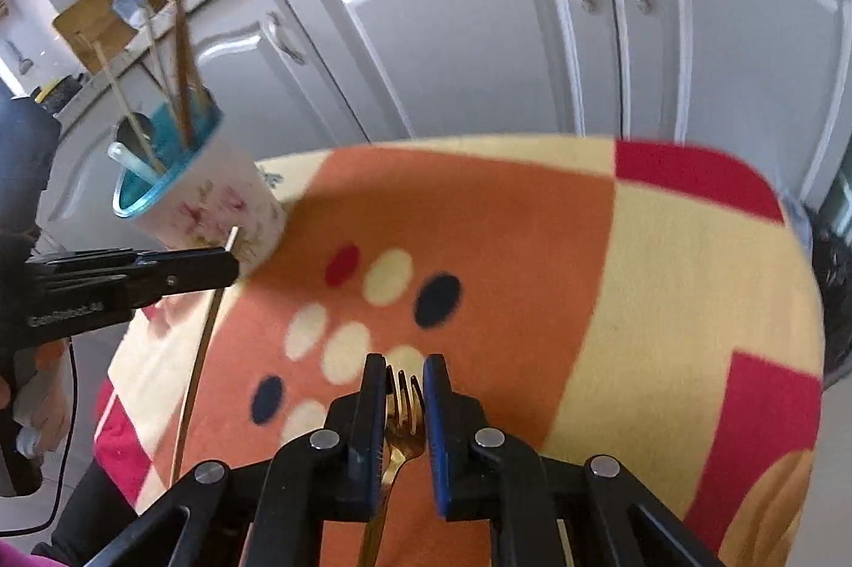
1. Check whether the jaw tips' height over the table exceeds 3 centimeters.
yes
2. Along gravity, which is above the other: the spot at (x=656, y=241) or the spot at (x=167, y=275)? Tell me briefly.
The spot at (x=167, y=275) is higher.
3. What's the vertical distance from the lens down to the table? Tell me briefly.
It's 18.1 centimeters up.
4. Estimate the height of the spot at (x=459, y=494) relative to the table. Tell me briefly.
It's 10.3 centimeters up.
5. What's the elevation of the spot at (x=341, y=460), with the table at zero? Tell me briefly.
It's 10.5 centimeters up.
